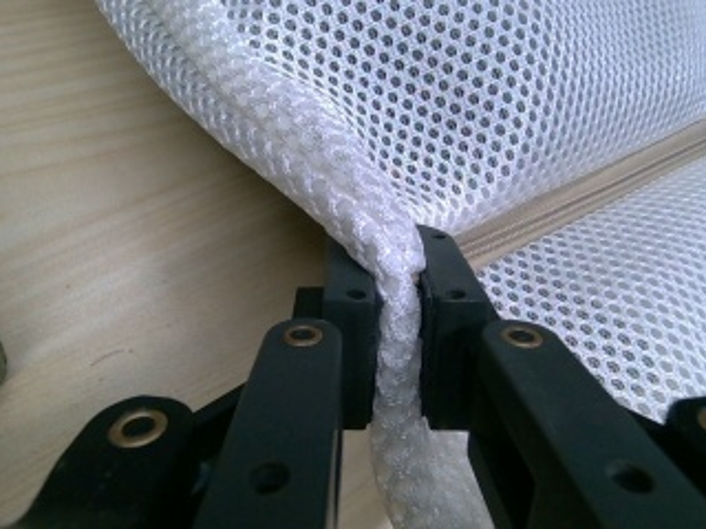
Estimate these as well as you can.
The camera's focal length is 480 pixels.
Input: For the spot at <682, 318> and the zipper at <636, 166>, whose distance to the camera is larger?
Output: the zipper at <636, 166>
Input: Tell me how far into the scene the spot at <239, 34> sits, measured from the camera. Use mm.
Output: about 127 millimetres
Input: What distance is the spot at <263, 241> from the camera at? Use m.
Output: about 0.176 metres
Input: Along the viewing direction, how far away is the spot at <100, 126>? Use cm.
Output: about 17.6 centimetres
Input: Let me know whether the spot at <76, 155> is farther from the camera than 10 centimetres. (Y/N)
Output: Y
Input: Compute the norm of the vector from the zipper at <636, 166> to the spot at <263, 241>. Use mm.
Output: about 151 millimetres
